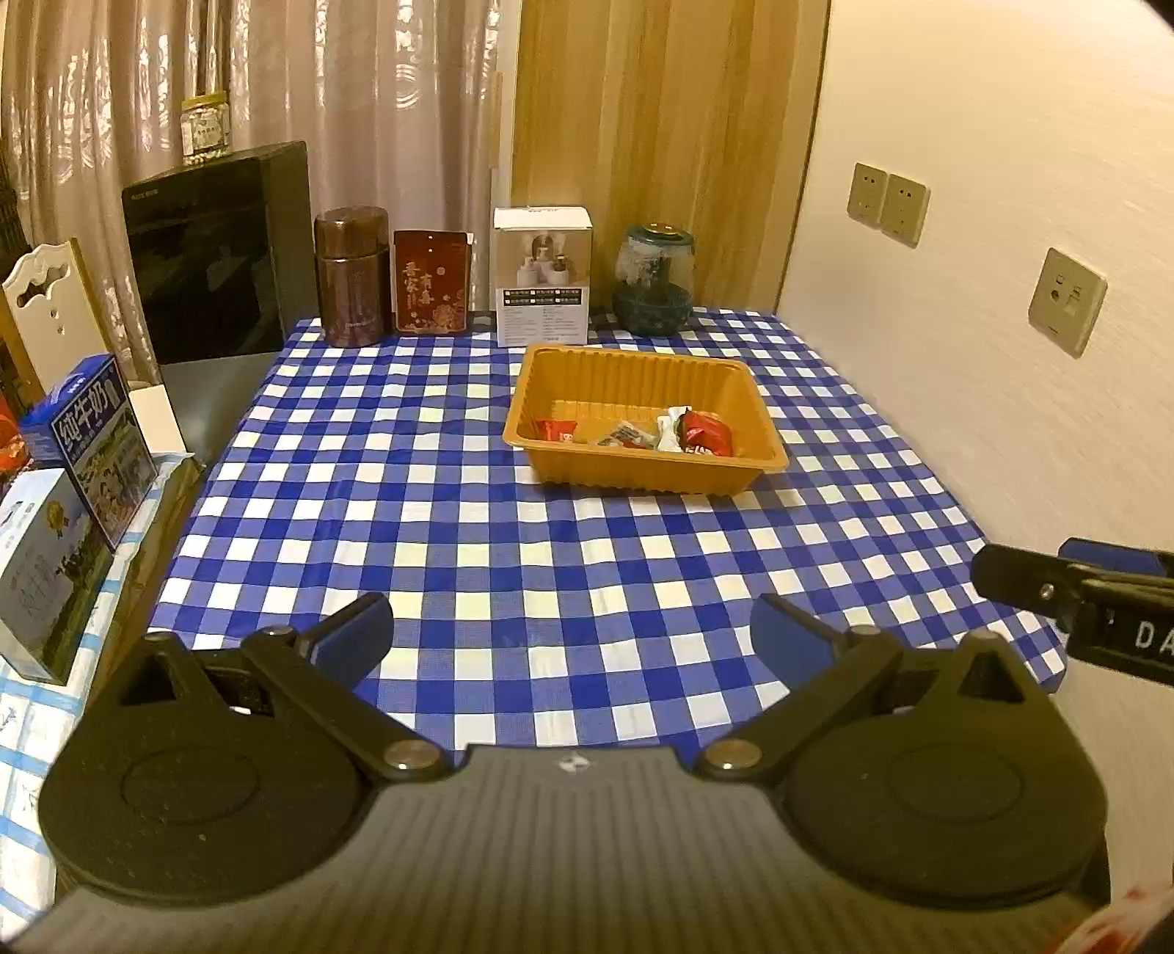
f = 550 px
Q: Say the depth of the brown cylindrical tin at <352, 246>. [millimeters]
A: 667 mm from the camera.
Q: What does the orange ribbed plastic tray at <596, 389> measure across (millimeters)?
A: Best guess: 271 mm.
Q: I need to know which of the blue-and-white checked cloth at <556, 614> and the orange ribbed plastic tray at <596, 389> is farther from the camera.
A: That would be the orange ribbed plastic tray.
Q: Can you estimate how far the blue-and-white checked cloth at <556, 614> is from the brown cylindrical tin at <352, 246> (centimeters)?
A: Straight line: 56.3 cm.
